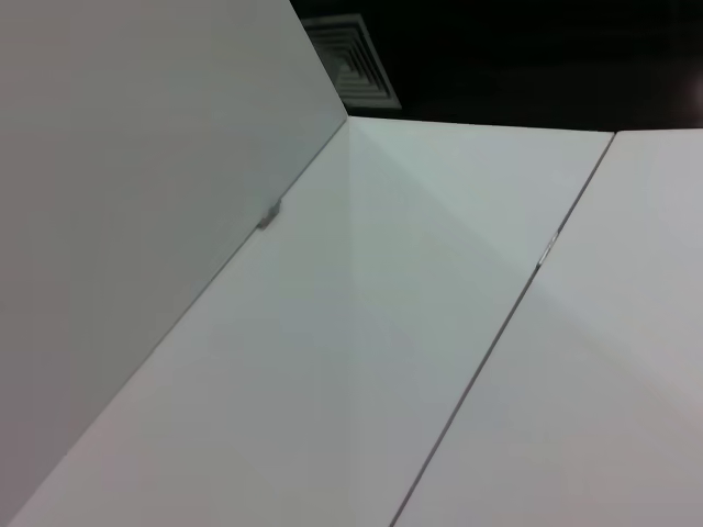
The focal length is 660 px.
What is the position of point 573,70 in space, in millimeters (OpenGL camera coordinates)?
(832, 755, -2595)

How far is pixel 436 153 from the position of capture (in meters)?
0.872

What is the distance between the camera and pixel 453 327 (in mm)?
667

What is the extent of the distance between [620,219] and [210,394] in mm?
475

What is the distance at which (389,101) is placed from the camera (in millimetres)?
3310

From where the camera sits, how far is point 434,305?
0.699m

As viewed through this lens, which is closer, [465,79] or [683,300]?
[683,300]

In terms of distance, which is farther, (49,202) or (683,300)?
(49,202)

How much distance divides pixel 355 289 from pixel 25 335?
358 millimetres

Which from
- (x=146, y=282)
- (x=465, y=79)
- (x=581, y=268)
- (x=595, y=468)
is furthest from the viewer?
(x=465, y=79)

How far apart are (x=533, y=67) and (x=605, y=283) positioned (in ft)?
7.484

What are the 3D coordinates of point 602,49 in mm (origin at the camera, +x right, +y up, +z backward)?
(909, 806, -2506)

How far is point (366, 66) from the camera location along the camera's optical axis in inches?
126.36

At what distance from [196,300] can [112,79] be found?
0.970 feet

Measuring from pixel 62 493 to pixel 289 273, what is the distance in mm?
354

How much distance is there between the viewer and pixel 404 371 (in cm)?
65.7

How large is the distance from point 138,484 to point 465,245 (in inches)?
16.97

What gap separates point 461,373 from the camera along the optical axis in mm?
625

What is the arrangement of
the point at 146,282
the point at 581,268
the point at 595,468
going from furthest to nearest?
the point at 146,282
the point at 581,268
the point at 595,468

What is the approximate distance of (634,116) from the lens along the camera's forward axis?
2.374m

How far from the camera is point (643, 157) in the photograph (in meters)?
0.706

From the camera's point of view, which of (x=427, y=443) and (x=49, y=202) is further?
(x=49, y=202)

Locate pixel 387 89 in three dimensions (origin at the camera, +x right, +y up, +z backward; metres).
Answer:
(0.139, 0.861, -3.256)
